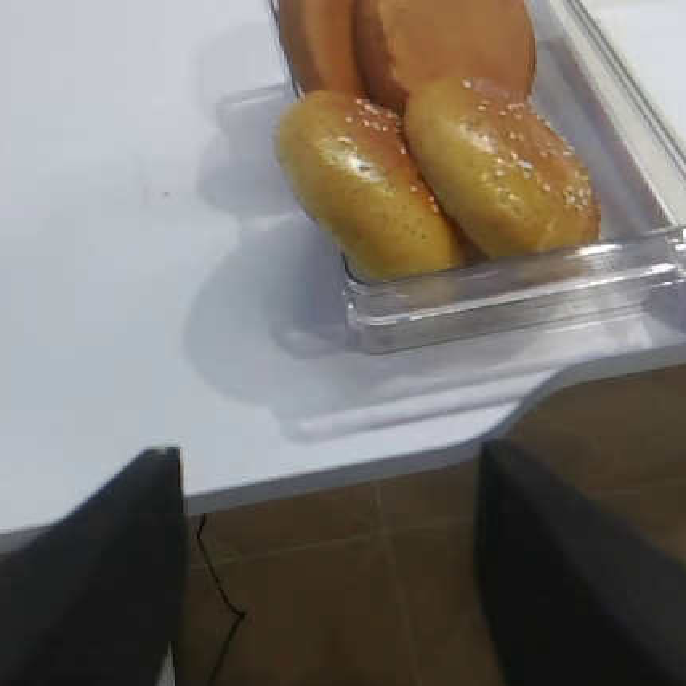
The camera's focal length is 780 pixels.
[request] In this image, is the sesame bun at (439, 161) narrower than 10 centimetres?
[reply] yes
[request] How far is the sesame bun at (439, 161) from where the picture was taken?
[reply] Close to 273 millimetres.
